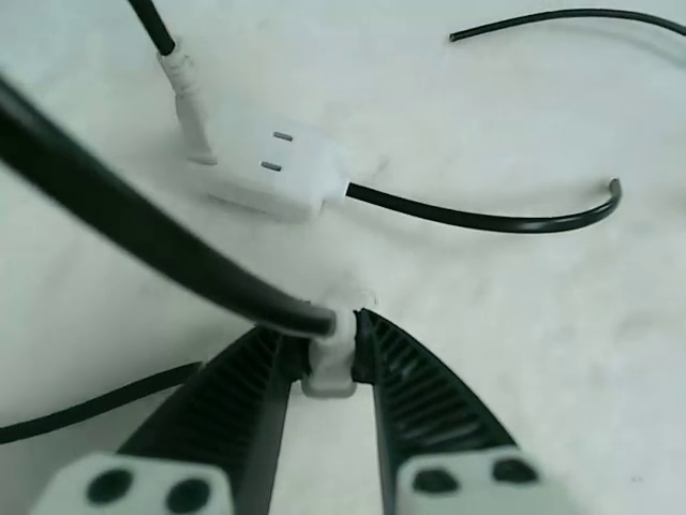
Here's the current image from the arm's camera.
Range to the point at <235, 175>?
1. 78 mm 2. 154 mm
2.
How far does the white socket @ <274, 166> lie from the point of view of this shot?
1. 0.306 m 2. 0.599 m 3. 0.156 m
3.
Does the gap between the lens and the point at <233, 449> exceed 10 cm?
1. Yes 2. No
2.
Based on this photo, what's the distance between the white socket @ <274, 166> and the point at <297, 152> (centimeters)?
0.9 cm
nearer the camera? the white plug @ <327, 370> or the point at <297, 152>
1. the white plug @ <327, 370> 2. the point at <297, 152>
1.
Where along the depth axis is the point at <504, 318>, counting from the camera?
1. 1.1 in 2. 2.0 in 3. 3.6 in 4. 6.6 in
4.
